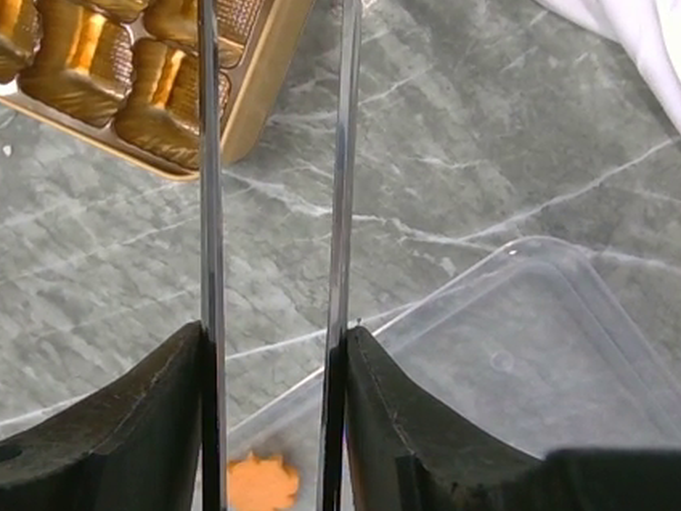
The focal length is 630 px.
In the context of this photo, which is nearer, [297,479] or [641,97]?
[641,97]

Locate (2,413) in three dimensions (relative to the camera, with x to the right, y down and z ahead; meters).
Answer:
(-0.198, 0.093, 0.355)

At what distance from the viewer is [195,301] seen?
0.323m

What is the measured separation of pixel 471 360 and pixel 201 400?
0.203 meters

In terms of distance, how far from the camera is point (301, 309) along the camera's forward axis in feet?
1.039

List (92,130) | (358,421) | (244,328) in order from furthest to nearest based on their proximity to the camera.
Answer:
(244,328) → (92,130) → (358,421)

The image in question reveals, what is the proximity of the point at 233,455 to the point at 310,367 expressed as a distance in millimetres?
69

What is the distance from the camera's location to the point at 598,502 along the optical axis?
33 mm

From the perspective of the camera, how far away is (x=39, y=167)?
1.031 ft

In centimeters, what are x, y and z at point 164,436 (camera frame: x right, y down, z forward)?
(-2.8, 2.9, 9.8)

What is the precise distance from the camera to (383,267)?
0.306 m

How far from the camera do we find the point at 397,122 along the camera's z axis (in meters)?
0.289

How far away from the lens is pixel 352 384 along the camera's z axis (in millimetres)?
116

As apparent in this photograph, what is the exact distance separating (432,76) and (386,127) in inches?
1.18

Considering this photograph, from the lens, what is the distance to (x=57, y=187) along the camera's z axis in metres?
0.316

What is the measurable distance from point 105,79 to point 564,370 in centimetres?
25.3

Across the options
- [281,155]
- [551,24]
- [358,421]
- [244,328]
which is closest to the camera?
[358,421]

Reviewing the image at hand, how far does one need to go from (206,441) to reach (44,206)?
22.8 centimetres

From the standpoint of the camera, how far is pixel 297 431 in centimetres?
33.4

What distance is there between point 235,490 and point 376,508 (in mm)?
269

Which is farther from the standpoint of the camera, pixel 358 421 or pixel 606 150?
pixel 606 150

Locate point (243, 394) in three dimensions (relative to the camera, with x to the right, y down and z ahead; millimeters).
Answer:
(-52, 74, 332)

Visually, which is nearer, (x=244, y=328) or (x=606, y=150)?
(x=606, y=150)
